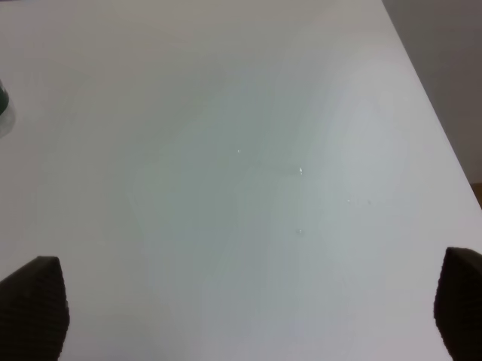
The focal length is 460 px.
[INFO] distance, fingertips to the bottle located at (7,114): 41.1 centimeters
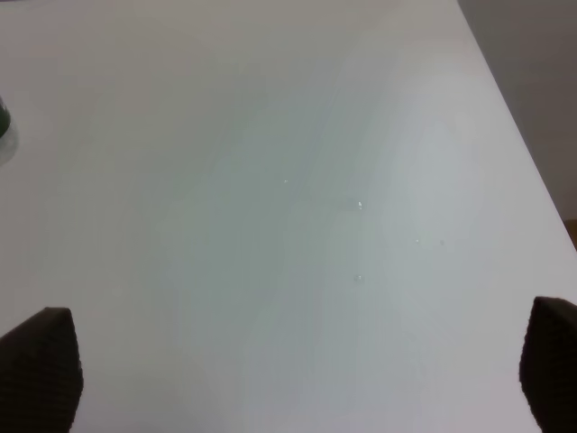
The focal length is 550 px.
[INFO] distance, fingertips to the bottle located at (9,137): 40.9 centimeters
